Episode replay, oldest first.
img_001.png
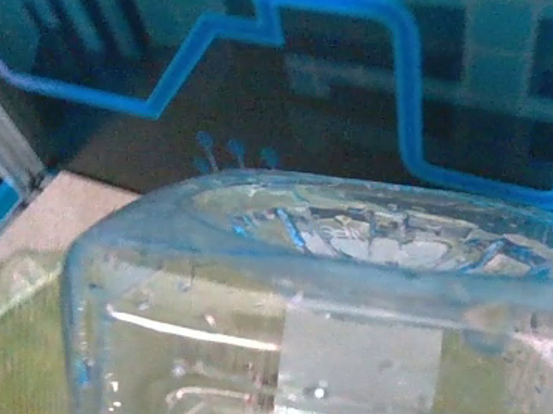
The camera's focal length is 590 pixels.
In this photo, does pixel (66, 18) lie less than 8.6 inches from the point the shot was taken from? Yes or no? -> No.
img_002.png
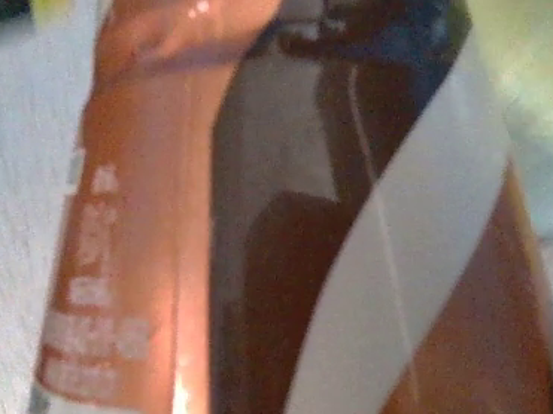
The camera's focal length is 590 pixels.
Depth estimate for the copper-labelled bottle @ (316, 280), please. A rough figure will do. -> Around 2 inches.
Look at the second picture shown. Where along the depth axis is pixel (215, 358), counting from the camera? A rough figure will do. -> Around 2 inches.
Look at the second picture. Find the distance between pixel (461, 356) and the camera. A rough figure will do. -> Around 2 inches.
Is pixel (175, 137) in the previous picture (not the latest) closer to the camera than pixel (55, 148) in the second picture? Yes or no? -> No.
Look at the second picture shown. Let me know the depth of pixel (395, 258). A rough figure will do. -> Around 2 inches.
